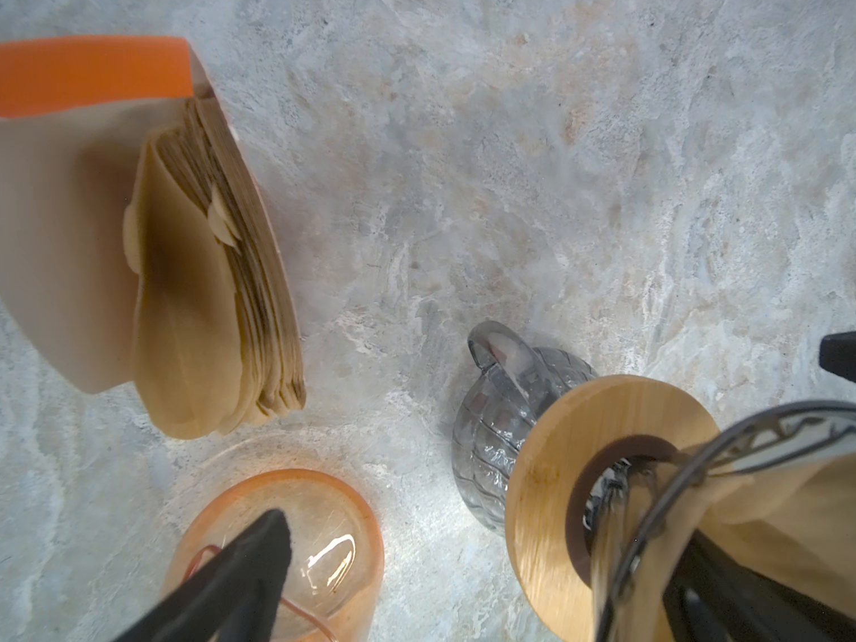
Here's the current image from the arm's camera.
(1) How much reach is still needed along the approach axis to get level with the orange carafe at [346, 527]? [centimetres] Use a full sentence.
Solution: In the pointing direction, the distance still to close between the jaws and the orange carafe at [346, 527] is 8.5 cm.
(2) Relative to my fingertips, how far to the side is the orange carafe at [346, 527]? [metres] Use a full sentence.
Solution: Taken left-right from the claw, the orange carafe at [346, 527] is located 0.073 m to the left.
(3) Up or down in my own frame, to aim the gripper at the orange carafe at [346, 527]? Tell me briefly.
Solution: You'd move down.
